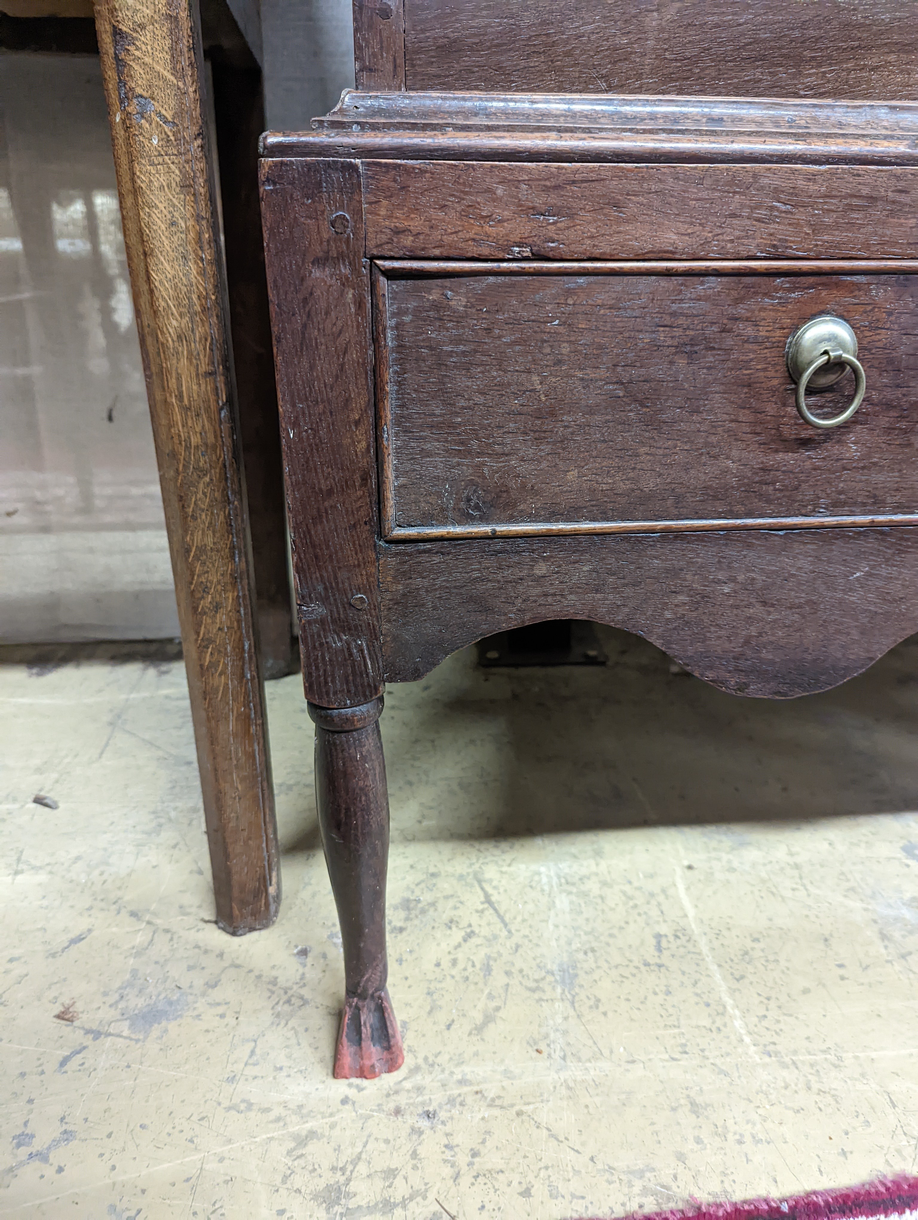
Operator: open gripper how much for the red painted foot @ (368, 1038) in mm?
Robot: 45 millimetres
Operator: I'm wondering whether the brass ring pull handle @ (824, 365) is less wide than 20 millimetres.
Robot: no
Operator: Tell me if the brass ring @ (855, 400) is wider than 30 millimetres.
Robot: yes
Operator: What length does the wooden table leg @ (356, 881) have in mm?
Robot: 251 millimetres
